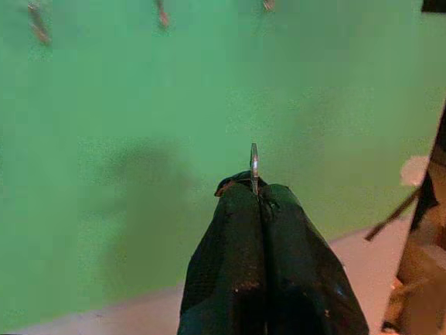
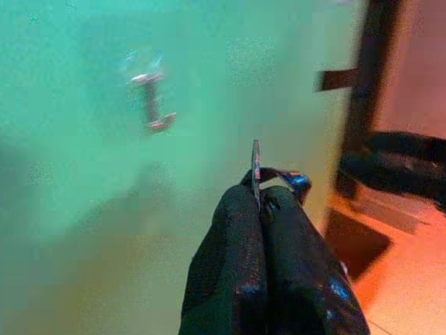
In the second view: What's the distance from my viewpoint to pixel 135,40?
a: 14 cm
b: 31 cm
a: 14 cm

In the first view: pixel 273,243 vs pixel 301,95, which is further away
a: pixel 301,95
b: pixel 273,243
a: pixel 301,95

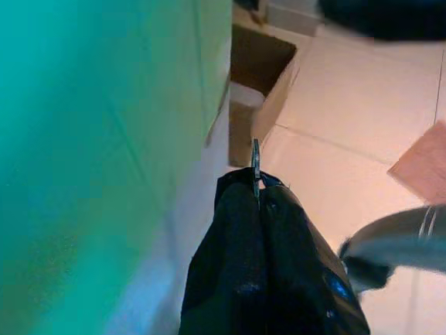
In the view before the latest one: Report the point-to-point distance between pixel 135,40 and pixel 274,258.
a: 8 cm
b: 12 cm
b: 12 cm

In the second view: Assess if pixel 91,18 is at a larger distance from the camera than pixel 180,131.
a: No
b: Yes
a: No

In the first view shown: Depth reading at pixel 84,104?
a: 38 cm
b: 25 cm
b: 25 cm

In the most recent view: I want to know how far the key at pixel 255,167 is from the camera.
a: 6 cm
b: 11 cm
b: 11 cm

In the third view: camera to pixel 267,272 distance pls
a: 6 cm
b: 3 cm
a: 6 cm

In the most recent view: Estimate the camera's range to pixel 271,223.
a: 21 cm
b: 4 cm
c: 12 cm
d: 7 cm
d: 7 cm

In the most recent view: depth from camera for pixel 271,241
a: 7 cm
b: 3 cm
a: 7 cm

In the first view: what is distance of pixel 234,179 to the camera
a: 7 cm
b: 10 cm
b: 10 cm

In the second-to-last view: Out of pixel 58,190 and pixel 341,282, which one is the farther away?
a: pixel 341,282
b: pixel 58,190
b: pixel 58,190

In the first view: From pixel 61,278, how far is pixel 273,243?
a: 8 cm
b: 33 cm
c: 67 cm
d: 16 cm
b: 33 cm

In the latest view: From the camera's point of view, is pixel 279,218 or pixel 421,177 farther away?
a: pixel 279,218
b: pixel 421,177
b: pixel 421,177

